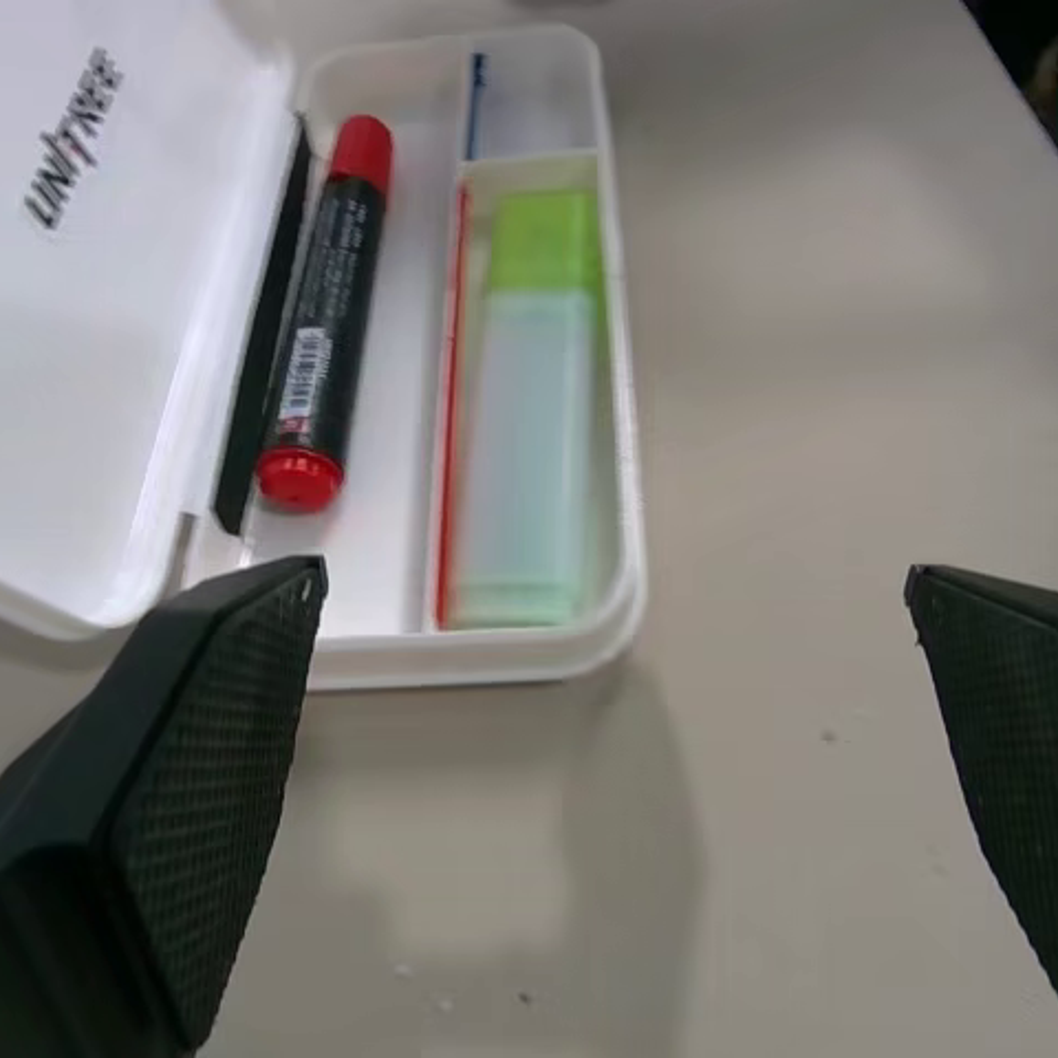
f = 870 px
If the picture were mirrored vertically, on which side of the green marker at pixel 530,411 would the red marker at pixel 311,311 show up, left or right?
Left
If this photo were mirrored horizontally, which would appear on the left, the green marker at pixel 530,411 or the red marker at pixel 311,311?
The green marker
